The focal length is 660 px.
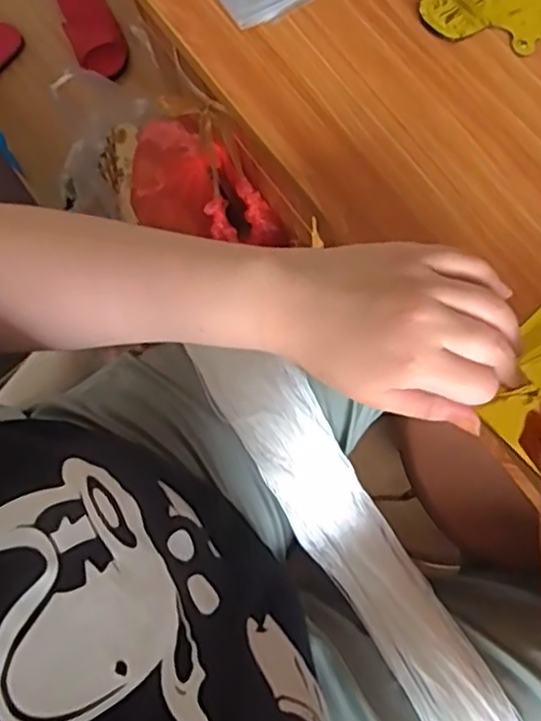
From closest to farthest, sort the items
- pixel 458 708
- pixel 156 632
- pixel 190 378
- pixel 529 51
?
pixel 156 632
pixel 529 51
pixel 458 708
pixel 190 378

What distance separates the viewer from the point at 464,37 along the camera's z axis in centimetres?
41.1

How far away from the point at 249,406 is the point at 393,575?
186mm

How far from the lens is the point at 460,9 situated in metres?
0.410

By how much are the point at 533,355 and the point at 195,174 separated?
0.391m

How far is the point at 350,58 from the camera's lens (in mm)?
417

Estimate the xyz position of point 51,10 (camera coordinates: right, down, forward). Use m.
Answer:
(-0.452, -0.729, 1.345)

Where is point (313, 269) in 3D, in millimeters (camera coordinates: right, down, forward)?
(23, -49, 346)

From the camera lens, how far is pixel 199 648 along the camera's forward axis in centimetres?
33.1

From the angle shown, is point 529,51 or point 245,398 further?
point 245,398

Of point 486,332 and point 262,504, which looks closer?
point 486,332

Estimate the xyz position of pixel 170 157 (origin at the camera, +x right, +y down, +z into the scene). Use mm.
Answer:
(-105, -219, 702)

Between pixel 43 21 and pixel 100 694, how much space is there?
142.7cm

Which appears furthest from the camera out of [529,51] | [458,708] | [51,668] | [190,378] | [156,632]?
[190,378]

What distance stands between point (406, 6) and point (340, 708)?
0.504m

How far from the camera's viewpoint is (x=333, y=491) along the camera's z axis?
59.7 cm

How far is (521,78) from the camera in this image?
0.404 metres

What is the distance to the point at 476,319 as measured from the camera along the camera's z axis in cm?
32.8

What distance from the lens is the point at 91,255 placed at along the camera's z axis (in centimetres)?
36.9

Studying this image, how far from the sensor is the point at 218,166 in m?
0.631

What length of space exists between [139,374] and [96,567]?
0.310 meters

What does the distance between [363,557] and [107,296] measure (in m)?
0.333

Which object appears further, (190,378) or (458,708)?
(190,378)
